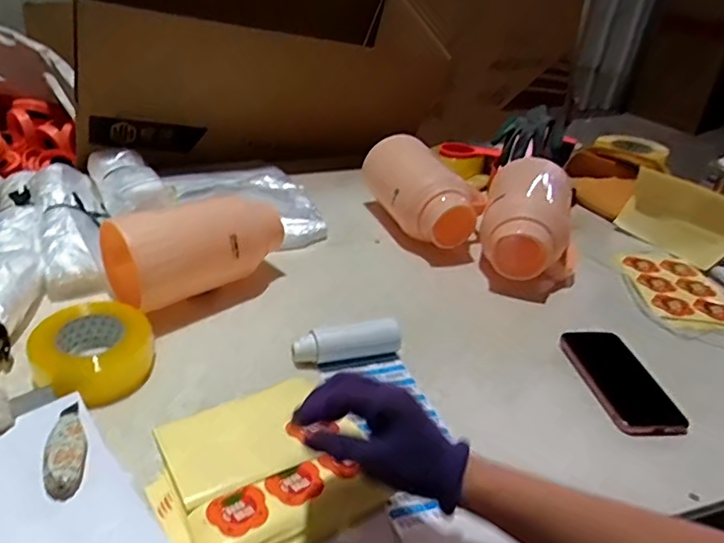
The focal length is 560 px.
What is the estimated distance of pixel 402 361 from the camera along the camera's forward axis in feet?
2.383

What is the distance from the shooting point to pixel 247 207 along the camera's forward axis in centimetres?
75.9

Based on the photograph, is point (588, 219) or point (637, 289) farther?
point (588, 219)

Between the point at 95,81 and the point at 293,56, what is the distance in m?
0.547

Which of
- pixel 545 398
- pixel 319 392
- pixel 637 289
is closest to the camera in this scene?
pixel 319 392

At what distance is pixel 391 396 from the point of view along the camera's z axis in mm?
453

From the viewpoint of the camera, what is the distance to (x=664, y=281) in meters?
0.949

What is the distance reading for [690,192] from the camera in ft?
3.329

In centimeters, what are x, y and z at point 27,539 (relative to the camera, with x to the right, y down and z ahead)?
(-27.7, 22.2, 43.1)

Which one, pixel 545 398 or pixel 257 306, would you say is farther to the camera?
pixel 257 306

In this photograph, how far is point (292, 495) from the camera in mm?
511

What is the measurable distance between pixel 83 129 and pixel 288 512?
93.4 cm

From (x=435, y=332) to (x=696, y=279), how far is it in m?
0.479

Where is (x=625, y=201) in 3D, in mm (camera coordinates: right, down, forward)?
(478, -130, 1103)

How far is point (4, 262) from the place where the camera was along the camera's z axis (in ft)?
2.336

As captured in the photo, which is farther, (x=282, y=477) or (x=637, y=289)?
(x=637, y=289)

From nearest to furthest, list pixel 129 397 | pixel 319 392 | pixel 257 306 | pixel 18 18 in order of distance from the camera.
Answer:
pixel 319 392
pixel 129 397
pixel 257 306
pixel 18 18

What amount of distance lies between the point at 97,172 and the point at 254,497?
761mm

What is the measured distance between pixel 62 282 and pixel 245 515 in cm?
45.2

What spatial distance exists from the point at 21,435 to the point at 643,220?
3.367 feet

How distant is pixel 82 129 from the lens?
109.4 centimetres

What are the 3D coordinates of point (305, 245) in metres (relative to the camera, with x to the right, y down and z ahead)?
(-0.099, -0.044, 0.939)

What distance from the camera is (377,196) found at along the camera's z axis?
1065mm
